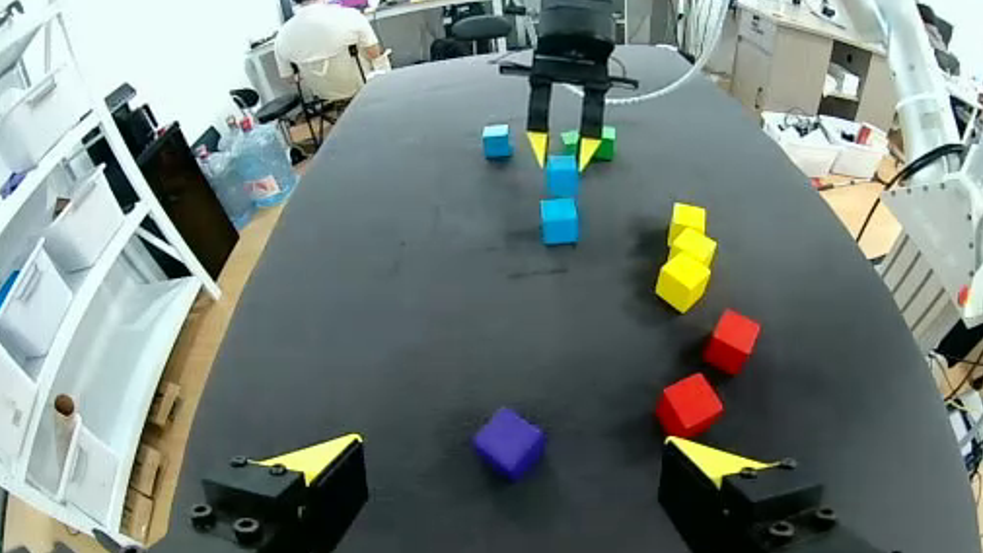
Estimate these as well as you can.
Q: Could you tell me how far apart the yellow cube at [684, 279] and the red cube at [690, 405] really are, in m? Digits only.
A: 0.105
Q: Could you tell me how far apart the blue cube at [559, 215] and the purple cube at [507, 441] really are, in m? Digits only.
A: 0.205
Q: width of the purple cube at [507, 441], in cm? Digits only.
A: 3.6
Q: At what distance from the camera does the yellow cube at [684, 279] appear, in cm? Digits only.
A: 29.3
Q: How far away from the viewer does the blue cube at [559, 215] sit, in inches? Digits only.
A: 14.0
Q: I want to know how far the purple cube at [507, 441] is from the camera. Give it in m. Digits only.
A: 0.228
